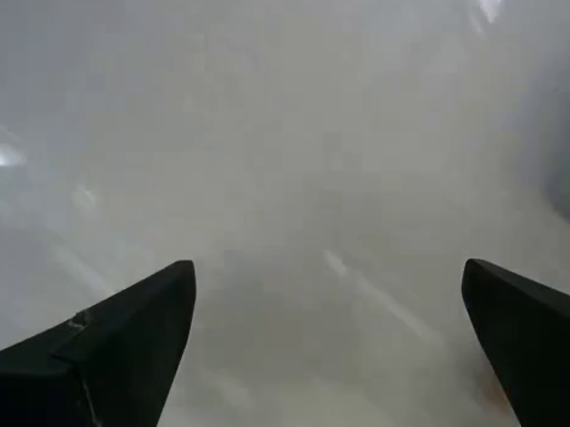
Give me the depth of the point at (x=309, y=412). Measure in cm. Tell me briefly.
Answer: Around 23.5 centimetres.
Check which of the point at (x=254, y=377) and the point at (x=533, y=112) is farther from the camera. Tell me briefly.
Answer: The point at (x=533, y=112).
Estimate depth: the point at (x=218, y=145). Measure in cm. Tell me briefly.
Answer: Somewhere near 26.4 centimetres.
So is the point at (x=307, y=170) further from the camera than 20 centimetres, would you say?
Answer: Yes
